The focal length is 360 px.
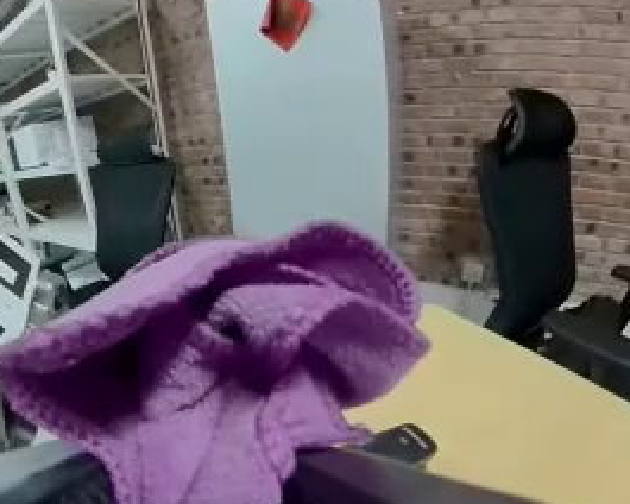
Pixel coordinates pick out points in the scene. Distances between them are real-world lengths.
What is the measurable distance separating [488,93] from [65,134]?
2125 millimetres

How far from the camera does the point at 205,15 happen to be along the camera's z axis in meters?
1.593

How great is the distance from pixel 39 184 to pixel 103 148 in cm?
198.3

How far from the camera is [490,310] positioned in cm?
160.8

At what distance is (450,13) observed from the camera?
4.169 ft

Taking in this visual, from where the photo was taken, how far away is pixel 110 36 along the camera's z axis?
5.848ft

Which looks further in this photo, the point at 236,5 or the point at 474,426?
the point at 236,5

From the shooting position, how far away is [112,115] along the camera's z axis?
1.994m

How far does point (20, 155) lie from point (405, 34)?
2.155 metres

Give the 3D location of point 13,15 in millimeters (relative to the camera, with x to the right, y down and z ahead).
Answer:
(-2436, -2204, 2053)

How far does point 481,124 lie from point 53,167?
1.946 metres

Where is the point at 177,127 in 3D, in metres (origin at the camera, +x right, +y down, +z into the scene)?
(-0.756, -0.738, 1.898)

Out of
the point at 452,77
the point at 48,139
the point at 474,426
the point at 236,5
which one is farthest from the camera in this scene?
the point at 48,139

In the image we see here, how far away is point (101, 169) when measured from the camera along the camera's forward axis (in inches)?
54.87

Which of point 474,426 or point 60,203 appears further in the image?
point 60,203

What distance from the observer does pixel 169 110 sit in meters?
1.876

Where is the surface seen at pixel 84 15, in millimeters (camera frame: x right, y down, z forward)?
(-1154, -1357, 1483)

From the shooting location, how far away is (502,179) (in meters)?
0.931

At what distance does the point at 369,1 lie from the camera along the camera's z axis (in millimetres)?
840

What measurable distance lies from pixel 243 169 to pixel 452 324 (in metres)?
0.770

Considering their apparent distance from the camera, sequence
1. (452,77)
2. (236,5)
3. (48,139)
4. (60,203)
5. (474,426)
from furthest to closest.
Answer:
(60,203) > (48,139) > (452,77) > (236,5) > (474,426)

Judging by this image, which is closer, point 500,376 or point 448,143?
point 500,376

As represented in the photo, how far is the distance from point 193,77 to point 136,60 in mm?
433
